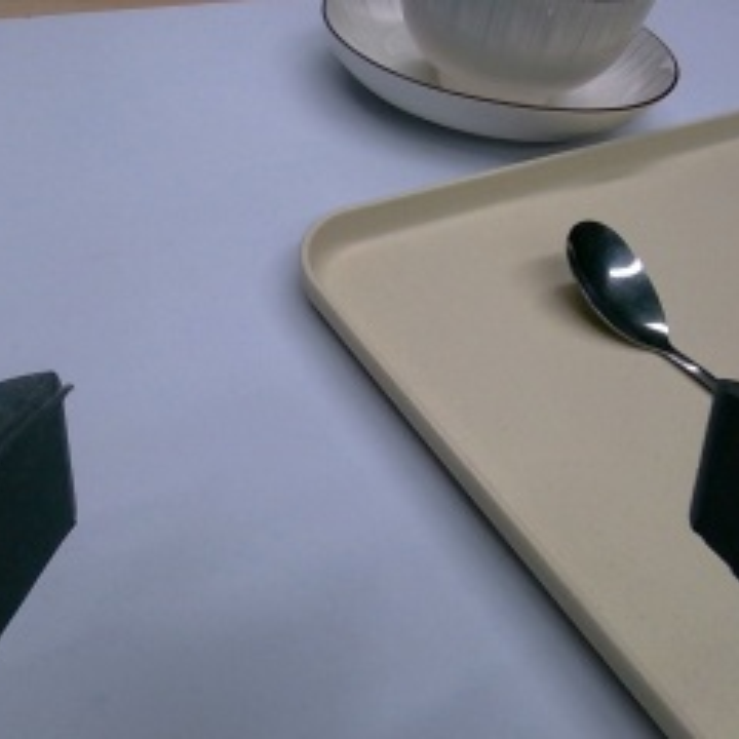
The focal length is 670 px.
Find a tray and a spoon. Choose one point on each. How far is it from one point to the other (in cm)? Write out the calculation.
Tray: pixel (463, 355), depth ≈ 21.8 cm
Spoon: pixel (614, 284), depth ≈ 23.3 cm
Offset in the image plane ≈ 6.2 cm
Depth offset = 23.3 - 21.8 = 1.5 cm
Straight-line distance = √(offset in the image plane² + depth offset²) = √(6.2² + 1.5²) = 6.4 cm
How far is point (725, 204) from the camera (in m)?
0.30
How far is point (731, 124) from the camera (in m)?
0.34
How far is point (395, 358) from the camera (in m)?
0.21
